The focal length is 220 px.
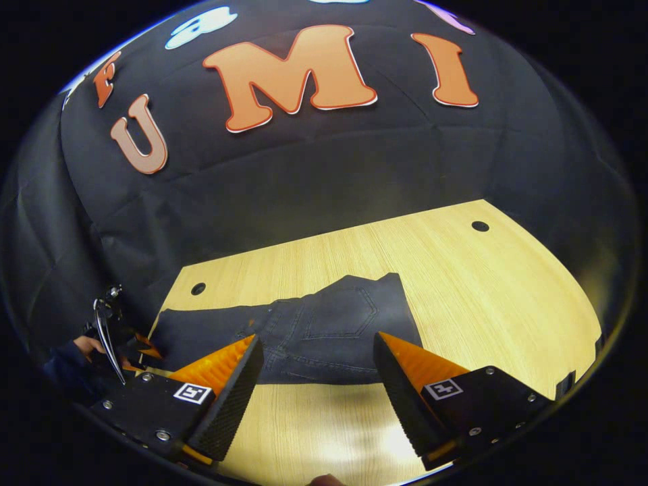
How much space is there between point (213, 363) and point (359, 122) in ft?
1.73

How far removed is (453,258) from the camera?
442 mm

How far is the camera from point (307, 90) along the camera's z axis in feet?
1.17

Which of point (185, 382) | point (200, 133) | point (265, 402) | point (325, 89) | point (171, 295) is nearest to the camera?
point (185, 382)

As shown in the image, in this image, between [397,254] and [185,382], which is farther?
[397,254]

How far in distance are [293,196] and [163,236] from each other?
1.693ft

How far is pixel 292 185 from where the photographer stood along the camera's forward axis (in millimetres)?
536

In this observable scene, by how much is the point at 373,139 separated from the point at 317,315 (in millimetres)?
449

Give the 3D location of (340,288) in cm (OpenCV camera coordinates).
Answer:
(3.2, 9.8, 40.3)

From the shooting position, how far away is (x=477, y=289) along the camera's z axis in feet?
1.16

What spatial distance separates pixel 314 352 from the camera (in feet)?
1.00

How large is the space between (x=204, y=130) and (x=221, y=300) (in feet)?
1.63

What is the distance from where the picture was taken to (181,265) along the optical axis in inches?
28.94

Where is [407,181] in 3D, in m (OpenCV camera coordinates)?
(0.227, -0.188, 0.538)

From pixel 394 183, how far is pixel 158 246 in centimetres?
84.7

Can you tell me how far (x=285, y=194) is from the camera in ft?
1.81

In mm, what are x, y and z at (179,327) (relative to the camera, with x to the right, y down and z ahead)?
(-354, 236, 409)

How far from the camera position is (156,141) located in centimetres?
40.2

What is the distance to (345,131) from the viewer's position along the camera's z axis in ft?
1.43

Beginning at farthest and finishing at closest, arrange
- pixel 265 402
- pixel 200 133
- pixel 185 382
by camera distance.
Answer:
pixel 200 133 → pixel 265 402 → pixel 185 382

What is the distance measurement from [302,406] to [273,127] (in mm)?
622

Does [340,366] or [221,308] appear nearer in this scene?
[340,366]
